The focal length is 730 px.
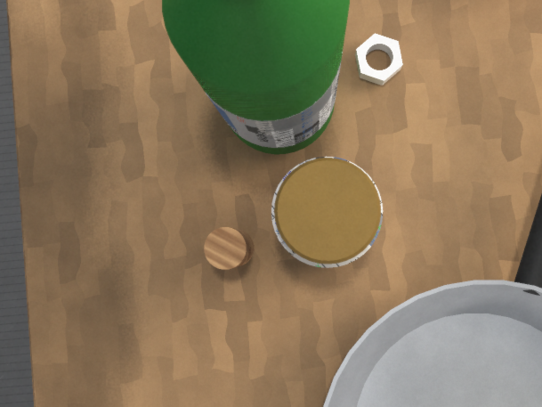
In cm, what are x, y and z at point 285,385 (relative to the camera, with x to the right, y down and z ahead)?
(1.1, 13.9, 56.0)

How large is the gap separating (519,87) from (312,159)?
220 millimetres

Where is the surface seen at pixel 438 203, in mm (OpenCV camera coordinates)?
(128, 0, 561)

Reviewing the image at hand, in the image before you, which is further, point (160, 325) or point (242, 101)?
point (160, 325)

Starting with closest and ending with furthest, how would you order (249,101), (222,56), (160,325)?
(222,56)
(249,101)
(160,325)

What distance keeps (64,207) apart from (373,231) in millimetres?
269

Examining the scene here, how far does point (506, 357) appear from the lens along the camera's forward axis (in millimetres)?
547

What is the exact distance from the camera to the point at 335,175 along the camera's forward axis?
43.0 cm

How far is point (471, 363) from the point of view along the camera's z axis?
54.8 cm

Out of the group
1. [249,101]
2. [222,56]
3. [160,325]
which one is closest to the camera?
[222,56]

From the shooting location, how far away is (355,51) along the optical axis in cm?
57.1

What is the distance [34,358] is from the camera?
572 millimetres

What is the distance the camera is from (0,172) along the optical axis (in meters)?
1.53

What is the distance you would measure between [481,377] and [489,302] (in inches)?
2.34

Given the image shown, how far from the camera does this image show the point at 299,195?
0.43 m

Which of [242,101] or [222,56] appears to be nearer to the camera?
[222,56]

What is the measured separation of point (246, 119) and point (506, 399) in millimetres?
300

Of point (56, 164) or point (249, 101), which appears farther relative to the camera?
point (56, 164)

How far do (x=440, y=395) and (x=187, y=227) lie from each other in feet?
0.76

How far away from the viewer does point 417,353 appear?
1.808 feet

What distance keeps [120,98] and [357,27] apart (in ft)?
0.64

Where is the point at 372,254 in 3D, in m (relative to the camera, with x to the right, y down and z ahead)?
(0.078, 0.039, 0.561)

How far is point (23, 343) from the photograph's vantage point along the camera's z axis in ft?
4.96
